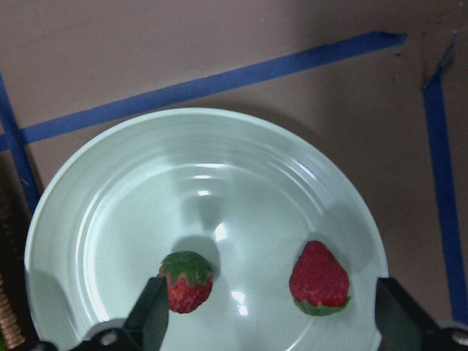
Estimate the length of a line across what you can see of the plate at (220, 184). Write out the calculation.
Actual size ≈ 18.9 cm
Edges: (30, 227), (377, 231)
Size in the image = √((377 - 30)² + (231 - 227)²) = 347 px
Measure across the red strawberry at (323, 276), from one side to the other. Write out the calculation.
Actual size ≈ 3.0 cm
Edges: (294, 299), (339, 264)
Size in the image = √((339 - 294)² + (299 - 264)²) = 57 px
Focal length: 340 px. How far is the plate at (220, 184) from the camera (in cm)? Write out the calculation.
Depth = focal length · actual size / size in the image = 340 · 18.9 / 347 = 18.5 cm
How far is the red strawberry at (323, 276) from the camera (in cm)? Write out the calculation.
Depth = focal length · actual size / size in the image = 340 · 3.0 / 57 = 17.9 cm
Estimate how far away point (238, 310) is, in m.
0.202
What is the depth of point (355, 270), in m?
0.184
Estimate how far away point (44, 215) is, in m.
0.188
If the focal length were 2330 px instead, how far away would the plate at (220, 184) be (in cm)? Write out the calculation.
Depth = focal length · actual size / size in the image = 2330 · 18.9 / 347 = 126.9 cm
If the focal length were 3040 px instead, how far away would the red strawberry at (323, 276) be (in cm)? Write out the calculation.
Depth = focal length · actual size / size in the image = 3040 · 3.0 / 57 = 160.0 cm
